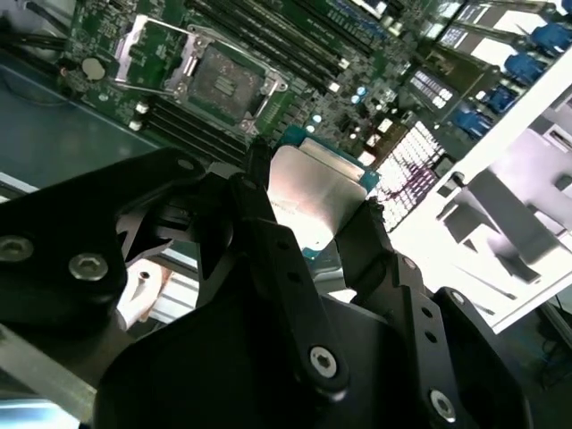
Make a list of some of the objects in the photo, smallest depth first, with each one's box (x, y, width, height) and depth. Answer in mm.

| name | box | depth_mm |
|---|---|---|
| metal server chassis | [0, 144, 532, 285] | 69 |
| blue connector | [530, 22, 42, 35] | 206 |
| blue connector | [504, 53, 43, 33] | 212 |
| blue connector | [483, 84, 35, 30] | 227 |
| blue connector | [452, 110, 40, 30] | 233 |
| black RAM slot | [292, 0, 82, 56] | 314 |
| black RAM slot | [213, 0, 125, 80] | 322 |
| black RAM slot | [235, 1, 108, 75] | 325 |
| green motherboard | [59, 0, 373, 164] | 335 |
| black RAM slot | [147, 115, 95, 50] | 371 |
| black RAM slot | [153, 97, 94, 59] | 372 |

